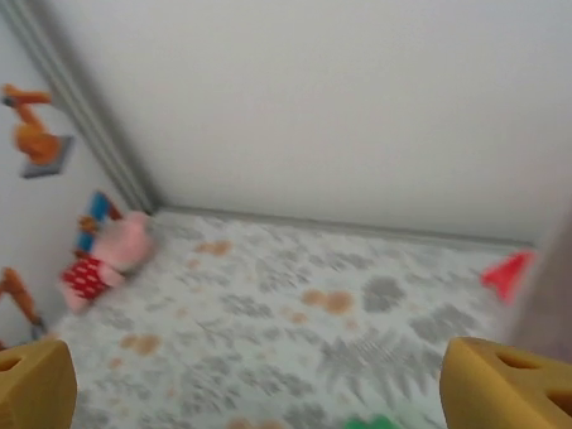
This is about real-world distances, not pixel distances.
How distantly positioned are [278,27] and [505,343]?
0.529m

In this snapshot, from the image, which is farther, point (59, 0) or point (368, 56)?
point (59, 0)

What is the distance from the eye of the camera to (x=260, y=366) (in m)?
0.649

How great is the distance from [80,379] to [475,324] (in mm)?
558

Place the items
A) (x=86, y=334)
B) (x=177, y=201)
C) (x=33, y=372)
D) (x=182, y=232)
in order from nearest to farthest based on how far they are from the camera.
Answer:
(x=33, y=372)
(x=86, y=334)
(x=182, y=232)
(x=177, y=201)

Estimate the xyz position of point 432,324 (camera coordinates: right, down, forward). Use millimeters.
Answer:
(172, 130, 608)

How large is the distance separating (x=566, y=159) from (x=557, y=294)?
1.262 ft

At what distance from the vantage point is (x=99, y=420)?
67.0cm

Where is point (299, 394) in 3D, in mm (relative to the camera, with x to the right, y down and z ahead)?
(15, 210, 598)

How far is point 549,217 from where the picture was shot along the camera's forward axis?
651mm

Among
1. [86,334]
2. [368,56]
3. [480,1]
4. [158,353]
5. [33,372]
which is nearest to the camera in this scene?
[33,372]

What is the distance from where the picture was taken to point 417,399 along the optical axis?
546 millimetres

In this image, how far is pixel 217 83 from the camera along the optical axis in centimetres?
77.5

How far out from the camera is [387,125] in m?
0.673

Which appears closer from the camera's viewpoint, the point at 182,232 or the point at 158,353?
the point at 158,353

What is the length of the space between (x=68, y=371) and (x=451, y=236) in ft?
2.326

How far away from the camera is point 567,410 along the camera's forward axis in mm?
76

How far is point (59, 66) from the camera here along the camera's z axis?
2.873 ft

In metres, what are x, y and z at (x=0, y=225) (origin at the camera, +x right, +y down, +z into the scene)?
(-0.500, 0.019, 0.841)

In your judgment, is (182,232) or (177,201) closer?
(182,232)

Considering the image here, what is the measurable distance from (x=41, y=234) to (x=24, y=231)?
1.26 inches

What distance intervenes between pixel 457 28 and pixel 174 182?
2.204ft

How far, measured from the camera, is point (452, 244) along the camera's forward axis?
69.4cm
